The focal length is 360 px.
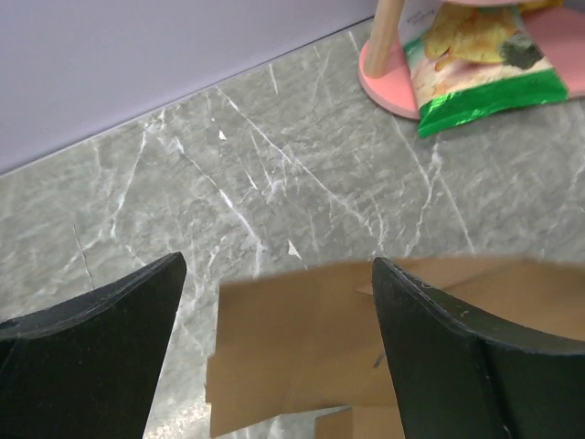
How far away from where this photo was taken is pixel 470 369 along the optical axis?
68mm

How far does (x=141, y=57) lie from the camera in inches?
18.09

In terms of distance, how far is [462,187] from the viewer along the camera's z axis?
461 millimetres

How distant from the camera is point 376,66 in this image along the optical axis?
0.485m

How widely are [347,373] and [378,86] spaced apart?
379mm

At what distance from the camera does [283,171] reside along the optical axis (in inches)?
18.62

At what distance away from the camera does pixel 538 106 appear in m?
0.517

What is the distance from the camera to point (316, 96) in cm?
52.8

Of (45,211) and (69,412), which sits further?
(45,211)

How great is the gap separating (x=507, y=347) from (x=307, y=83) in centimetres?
53.2

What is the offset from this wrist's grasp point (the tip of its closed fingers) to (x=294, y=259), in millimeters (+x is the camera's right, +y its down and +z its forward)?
(10, 26, 272)

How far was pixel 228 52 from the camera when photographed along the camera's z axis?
52.7cm

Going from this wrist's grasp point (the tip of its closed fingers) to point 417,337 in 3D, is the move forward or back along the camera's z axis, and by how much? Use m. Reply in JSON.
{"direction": "back", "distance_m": 0.052}

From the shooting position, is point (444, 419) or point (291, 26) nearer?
point (444, 419)

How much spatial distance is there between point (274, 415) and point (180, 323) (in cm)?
13.9

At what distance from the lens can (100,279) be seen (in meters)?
0.413

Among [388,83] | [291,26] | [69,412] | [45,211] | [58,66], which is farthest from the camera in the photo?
[291,26]

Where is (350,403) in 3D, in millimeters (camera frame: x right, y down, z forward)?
(55, 169, 330)

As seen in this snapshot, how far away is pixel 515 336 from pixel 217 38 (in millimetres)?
531

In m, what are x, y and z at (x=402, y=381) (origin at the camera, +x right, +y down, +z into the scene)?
(0.034, 0.050, 0.110)

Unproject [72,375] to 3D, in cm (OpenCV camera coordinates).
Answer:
(-4.7, 3.3, 7.6)

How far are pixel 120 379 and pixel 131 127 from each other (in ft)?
1.580

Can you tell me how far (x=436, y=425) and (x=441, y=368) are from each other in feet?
0.053

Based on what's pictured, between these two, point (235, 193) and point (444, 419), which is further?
point (235, 193)

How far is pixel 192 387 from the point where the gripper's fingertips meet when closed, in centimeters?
27.9

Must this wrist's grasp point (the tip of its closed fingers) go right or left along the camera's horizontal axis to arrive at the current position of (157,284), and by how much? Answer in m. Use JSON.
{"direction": "left", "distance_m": 0.040}

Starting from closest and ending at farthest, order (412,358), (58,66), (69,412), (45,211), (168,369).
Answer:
(69,412), (412,358), (168,369), (58,66), (45,211)
